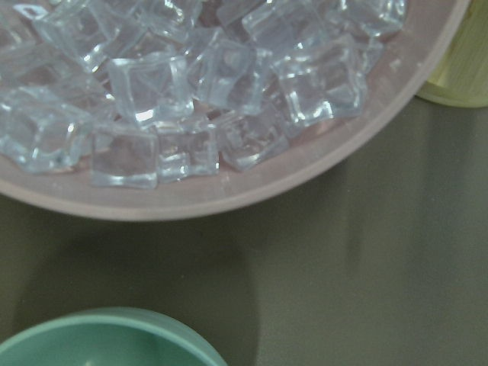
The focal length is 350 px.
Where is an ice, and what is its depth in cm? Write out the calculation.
Pixel: (124, 152)
Edges: (92, 156), (155, 159)
Size in the image = sqrt((155 - 92)**2 + (159 - 156)**2) = 63 px
True size ~ 2.2 cm
Distance from the camera = focal length * true size / size in the image = 350 * 2.2 / 63 = 12.2 cm
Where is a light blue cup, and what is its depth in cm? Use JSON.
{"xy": [110, 335], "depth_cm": 19.3}
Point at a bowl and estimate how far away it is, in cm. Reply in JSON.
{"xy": [414, 51], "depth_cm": 10.8}
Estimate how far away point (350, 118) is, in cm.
11.1
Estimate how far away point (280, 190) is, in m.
0.101
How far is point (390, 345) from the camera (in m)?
0.203
